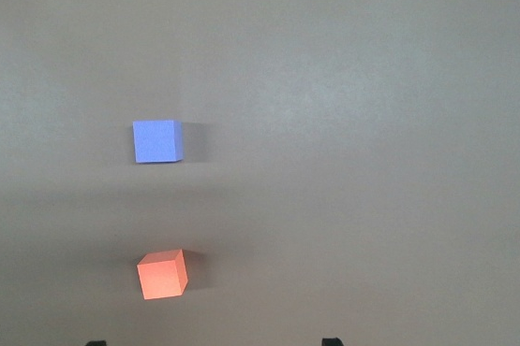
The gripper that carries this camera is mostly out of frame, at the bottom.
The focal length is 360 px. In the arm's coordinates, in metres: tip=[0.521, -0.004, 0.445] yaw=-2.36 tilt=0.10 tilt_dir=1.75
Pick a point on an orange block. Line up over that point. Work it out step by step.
Orange block: at (163, 272)
Spot straight below the gripper: (245, 196)
Offset right in the image ≈ -0.129 m
Offset up in the image ≈ -0.112 m
Image right, in the arm's axes = (cos(yaw), sin(yaw)) = (cos(-2.36), sin(-2.36)) = (-0.710, -0.704)
Image up, in the arm's axes = (-sin(yaw), cos(yaw)) = (0.704, -0.710)
Move = offset right × image right + offset up × image up = -0.129 × (-0.710, -0.704) + (-0.112) × (0.704, -0.710) = (0.013, 0.170) m
Goal = tip + move = (0.521, -0.004) + (0.013, 0.170) = (0.534, 0.166) m
Distance to move = √(0.013² + 0.170²) = 0.170 m
Lined up before the move (within 0.02 m)? 0.170 ≥ 0.02, so no
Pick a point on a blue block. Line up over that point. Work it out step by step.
Blue block: at (158, 137)
Spot straight below the gripper: (245, 196)
Offset right in the image ≈ -0.123 m
Offset up in the image ≈ 0.096 m
Image right, in the arm's axes = (cos(yaw), sin(yaw)) = (cos(-2.36), sin(-2.36)) = (-0.710, -0.704)
Image up, in the arm's axes = (-sin(yaw), cos(yaw)) = (0.704, -0.710)
Move = offset right × image right + offset up × image up = -0.123 × (-0.710, -0.704) + 0.096 × (0.704, -0.710) = (0.155, 0.018) m
Goal = tip + move = (0.521, -0.004) + (0.155, 0.018) = (0.676, 0.014) m
Distance to move = √(0.155² + 0.018²) = 0.156 m
Lined up before the move (within 0.02 m)? 0.156 ≥ 0.02, so no
